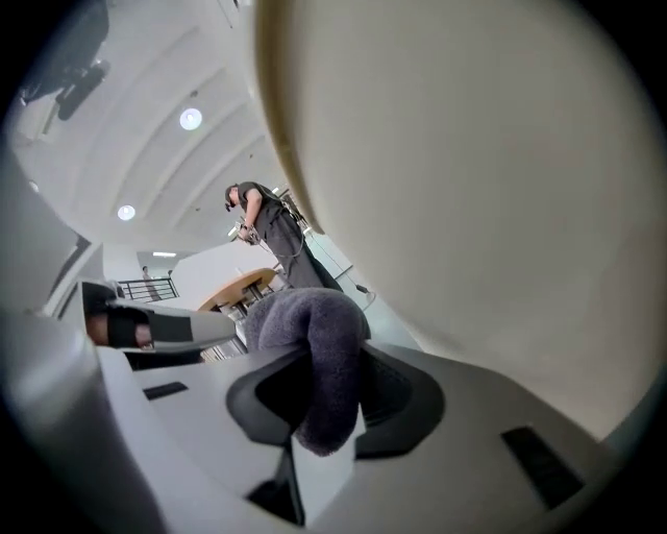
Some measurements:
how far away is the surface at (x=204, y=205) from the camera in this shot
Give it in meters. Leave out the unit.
5.10
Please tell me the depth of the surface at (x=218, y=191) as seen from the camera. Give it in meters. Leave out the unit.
5.12
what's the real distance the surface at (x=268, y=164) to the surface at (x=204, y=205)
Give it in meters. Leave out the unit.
3.16
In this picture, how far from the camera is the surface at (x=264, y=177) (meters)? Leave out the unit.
6.22
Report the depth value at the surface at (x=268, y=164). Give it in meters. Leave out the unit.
5.78
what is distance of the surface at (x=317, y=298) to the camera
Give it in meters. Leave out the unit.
0.10
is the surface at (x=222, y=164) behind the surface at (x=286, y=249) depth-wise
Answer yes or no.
Yes
